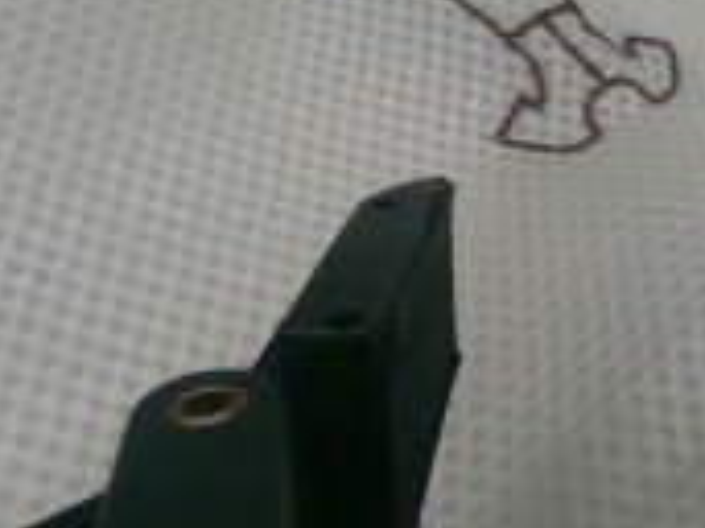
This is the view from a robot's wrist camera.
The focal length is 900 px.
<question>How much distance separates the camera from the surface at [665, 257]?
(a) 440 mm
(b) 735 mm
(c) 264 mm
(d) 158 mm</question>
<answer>(d) 158 mm</answer>
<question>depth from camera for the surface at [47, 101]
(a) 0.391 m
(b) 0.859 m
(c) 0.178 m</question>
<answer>(c) 0.178 m</answer>
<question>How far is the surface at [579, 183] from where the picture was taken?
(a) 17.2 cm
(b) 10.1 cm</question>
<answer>(a) 17.2 cm</answer>
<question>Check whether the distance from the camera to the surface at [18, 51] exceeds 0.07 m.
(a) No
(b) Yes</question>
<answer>(b) Yes</answer>
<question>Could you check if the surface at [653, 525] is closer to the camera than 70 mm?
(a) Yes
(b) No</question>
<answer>(b) No</answer>
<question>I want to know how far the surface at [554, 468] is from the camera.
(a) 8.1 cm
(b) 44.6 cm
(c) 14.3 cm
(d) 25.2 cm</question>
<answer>(c) 14.3 cm</answer>
